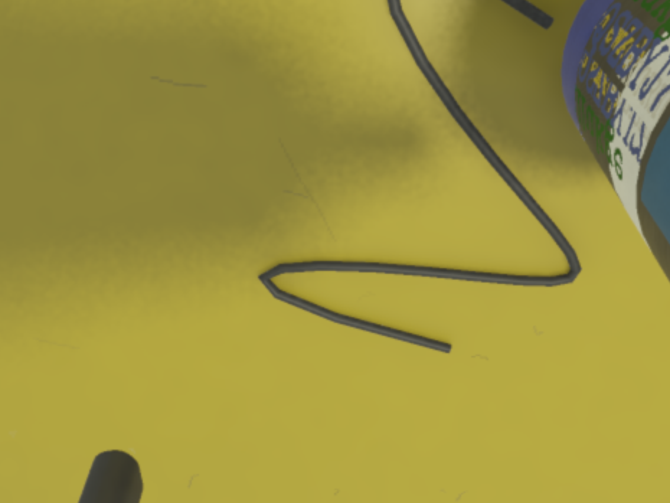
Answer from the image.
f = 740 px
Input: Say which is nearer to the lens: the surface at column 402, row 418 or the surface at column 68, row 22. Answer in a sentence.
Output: Between the surface at column 402, row 418 and the surface at column 68, row 22, the one more in the foreground is the surface at column 68, row 22.
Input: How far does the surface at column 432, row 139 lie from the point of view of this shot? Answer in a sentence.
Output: The distance between the lens and the surface at column 432, row 139 is 204 mm.
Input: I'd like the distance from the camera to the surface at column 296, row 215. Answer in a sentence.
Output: The range from the camera to the surface at column 296, row 215 is 219 mm.
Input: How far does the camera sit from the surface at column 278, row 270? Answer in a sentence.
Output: Relative to the camera, the surface at column 278, row 270 sits at a depth of 227 mm.
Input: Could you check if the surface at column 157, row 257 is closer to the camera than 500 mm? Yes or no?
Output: yes
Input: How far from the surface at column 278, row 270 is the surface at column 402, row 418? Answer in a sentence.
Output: The direct distance between the surface at column 402, row 418 and the surface at column 278, row 270 works out to 78 mm.
